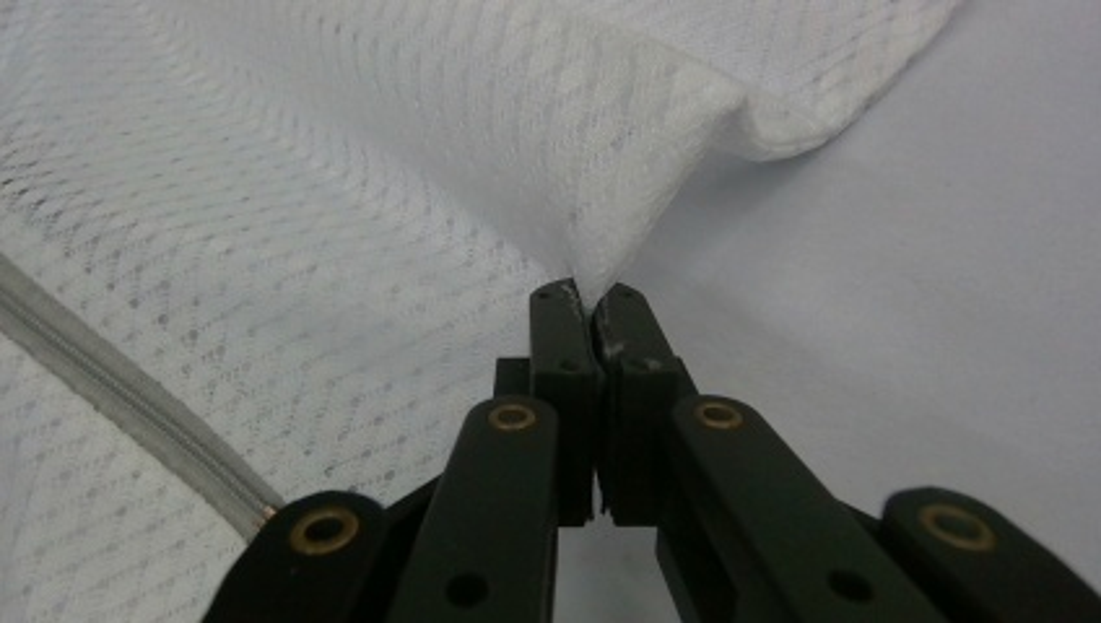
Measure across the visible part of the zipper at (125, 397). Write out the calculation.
Physical span ≈ 1.3 cm
Edges: (109, 416), (145, 375)
Span in the image = √((145 − 109)² + (416 − 375)²) = 55 px
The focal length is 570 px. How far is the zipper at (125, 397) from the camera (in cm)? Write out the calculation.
Depth = focal length × physical span ÷ span in the image = 570 × 1.3 ÷ 55 = 13.5 cm
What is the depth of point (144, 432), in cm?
13.0
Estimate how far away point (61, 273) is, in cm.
16.0
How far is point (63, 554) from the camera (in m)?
0.121
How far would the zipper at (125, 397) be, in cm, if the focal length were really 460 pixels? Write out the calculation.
Depth = focal length × physical span ÷ span in the image = 460 × 1.3 ÷ 55 = 10.9 cm
